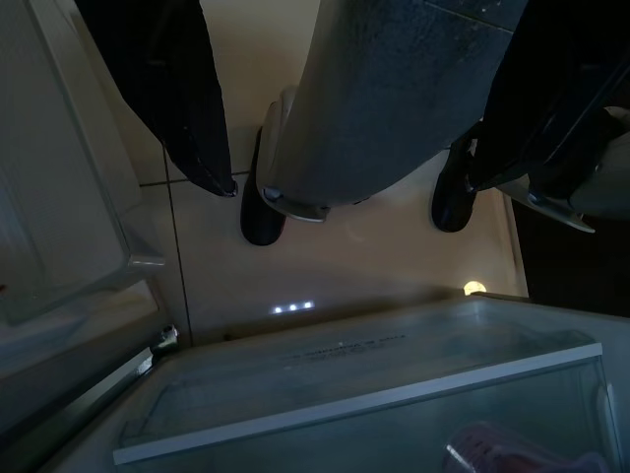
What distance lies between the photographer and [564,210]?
0.379 metres

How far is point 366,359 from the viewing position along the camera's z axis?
1.407 feet

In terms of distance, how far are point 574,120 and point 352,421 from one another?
309 millimetres

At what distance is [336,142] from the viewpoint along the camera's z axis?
0.179 metres

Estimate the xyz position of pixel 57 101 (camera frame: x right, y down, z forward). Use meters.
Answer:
(-0.134, -0.074, 0.200)

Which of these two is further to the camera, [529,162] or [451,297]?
[451,297]

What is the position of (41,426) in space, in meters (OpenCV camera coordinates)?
(-0.159, 0.105, 0.224)

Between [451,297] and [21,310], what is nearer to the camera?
[21,310]

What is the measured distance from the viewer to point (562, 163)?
1.187 feet

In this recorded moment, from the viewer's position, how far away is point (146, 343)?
0.433 m

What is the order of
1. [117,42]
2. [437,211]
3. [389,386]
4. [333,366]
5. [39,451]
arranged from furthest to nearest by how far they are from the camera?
1. [437,211]
2. [333,366]
3. [389,386]
4. [39,451]
5. [117,42]

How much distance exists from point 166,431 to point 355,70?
0.308 m

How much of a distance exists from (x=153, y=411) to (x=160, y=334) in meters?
0.158

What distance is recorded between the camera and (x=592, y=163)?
1.120 ft

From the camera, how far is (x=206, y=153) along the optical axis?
0.293 ft

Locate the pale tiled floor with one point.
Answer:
(364, 256)

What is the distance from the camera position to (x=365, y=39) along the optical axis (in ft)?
0.398

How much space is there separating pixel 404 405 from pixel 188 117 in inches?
12.71
